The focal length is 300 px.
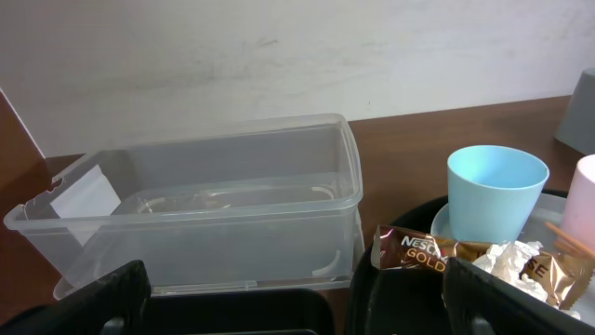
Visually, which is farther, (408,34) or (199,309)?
(408,34)

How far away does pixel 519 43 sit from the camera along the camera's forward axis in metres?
0.555

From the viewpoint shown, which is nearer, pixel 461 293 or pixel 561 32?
pixel 461 293

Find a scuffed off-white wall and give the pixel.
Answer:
(279, 56)

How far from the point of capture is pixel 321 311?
0.250 metres

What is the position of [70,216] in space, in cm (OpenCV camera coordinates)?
(-25.0, 5.2, 32.7)

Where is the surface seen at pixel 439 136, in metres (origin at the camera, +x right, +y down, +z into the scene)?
(0.246, -0.056, 0.525)

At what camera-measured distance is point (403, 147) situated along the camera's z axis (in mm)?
508

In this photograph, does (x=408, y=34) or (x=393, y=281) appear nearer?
(x=393, y=281)

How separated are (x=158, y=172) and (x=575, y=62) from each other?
77.7 cm

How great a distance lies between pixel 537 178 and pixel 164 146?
422mm

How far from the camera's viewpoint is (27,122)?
24.01 inches

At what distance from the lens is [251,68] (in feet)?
1.869

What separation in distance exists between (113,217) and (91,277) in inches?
4.23

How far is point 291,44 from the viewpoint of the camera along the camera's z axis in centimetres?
55.0

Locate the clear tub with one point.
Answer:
[232, 223]

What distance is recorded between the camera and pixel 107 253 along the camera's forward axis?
281 millimetres

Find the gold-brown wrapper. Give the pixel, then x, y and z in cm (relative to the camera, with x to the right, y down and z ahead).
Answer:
[418, 253], at (10.2, 7.2, 25.4)

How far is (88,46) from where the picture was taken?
542 millimetres

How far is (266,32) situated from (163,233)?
1.359 feet
